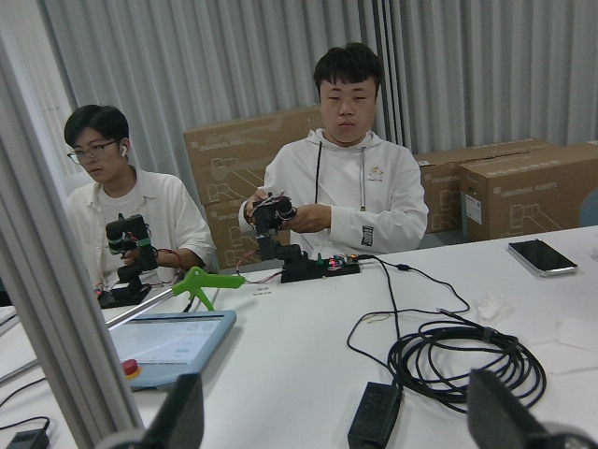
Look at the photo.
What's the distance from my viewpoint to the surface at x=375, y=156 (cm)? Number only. 128.5
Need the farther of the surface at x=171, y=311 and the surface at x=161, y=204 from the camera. surface at x=161, y=204
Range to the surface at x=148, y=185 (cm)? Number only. 147.0
